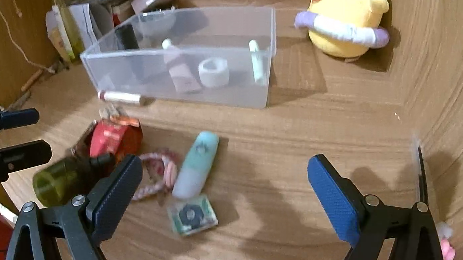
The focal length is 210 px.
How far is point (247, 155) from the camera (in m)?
0.19
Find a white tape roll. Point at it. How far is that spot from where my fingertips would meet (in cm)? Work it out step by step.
Where the fingertips would meet: pixel (225, 157), depth: about 12.9 cm
White tape roll: pixel (213, 71), depth: about 21.5 cm
Ahead = object depth - fingertip depth = 21.5 - 12.9 = 8.6 cm
Right of the fingertips: about -1.2 cm
Down from the fingertips: about -6.7 cm
Straight-line distance = sqrt(ahead^2 + right^2 + down^2) = sqrt(8.6^2 + (-1.2)^2 + (-6.7)^2) = 11.0 cm
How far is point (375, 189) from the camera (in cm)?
13.8
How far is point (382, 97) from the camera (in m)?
0.23
